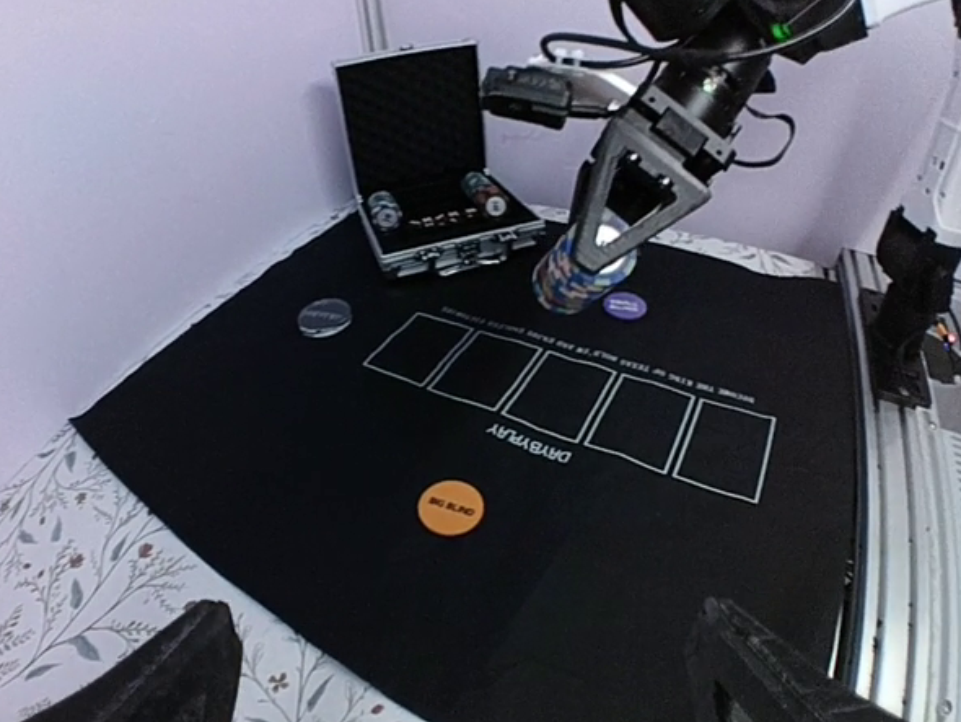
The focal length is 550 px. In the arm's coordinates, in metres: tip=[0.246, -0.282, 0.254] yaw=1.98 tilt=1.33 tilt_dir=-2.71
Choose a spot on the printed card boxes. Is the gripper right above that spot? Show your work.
Printed card boxes: at (566, 401)
Where the gripper would land: below the image
Gap right in the image ≈ 0.073 m
Gap up in the image ≈ 0.306 m
Image right, in the arm's axes = (cos(yaw), sin(yaw)) = (cos(1.98), sin(1.98)) = (-0.398, 0.917)
Image up, in the arm's axes = (-sin(yaw), cos(yaw)) = (-0.917, -0.398)
Move = gap right × image right + gap up × image up = 0.073 × (-0.398, 0.917) + 0.306 × (-0.917, -0.398) = (-0.310, -0.055) m
New position = tip + move = (0.246, -0.282) + (-0.310, -0.055) = (-0.064, -0.337) m
Length of the move = √((-0.310)² + (-0.055)²) = 0.315 m
Lined up (within 0.02 m)? 0.315 ≥ 0.02, so no
